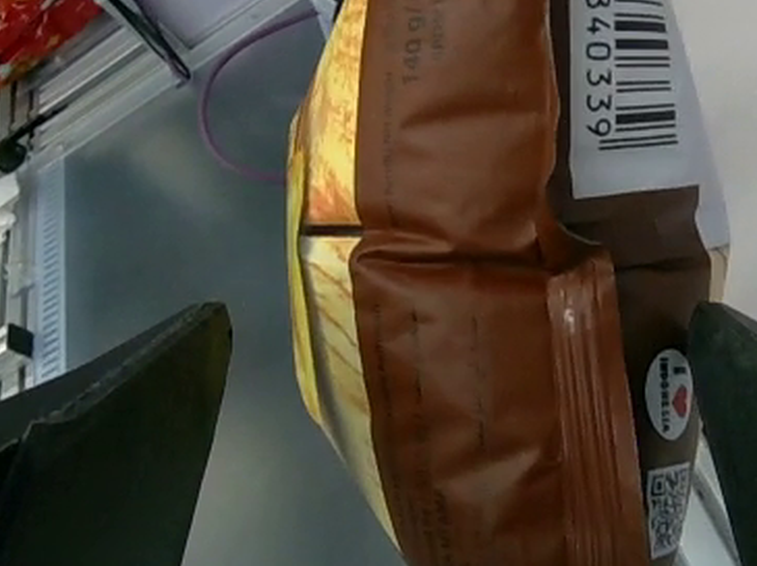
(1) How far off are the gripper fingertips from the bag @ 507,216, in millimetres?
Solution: 27 millimetres
